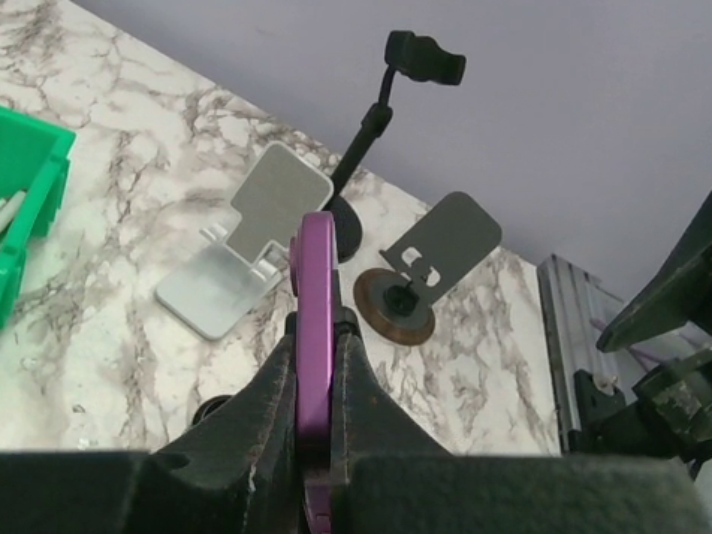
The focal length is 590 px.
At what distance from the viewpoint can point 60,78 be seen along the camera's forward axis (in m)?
0.575

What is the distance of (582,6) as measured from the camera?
63.5 cm

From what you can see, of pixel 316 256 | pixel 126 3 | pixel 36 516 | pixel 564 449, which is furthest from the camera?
pixel 126 3

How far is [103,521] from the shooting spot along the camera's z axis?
0.032m

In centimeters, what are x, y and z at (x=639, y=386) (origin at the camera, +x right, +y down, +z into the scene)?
(26.9, 11.3, 55.4)

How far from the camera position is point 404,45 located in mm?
466

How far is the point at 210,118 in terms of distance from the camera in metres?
0.657

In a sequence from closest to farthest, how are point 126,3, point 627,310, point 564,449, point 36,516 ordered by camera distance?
point 36,516, point 627,310, point 564,449, point 126,3

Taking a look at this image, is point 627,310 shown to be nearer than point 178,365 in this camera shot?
Yes

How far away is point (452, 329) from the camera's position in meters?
0.624

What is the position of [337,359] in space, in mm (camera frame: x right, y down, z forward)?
(-4, 19, 123)

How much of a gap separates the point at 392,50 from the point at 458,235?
0.570 feet

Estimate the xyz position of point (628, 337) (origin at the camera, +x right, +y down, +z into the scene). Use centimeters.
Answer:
(13.3, 3.4, 28.5)

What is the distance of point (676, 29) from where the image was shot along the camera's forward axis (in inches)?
25.00

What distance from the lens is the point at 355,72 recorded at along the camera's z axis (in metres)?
0.713

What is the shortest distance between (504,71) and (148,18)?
1.417 ft

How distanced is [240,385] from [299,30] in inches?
17.48

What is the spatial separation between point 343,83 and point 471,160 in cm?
19.2

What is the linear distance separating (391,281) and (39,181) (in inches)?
13.50

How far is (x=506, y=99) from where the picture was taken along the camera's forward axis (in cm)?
70.9

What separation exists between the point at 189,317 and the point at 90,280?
0.078 metres

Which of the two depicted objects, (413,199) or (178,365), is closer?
(178,365)

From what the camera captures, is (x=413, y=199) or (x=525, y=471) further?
(x=413, y=199)
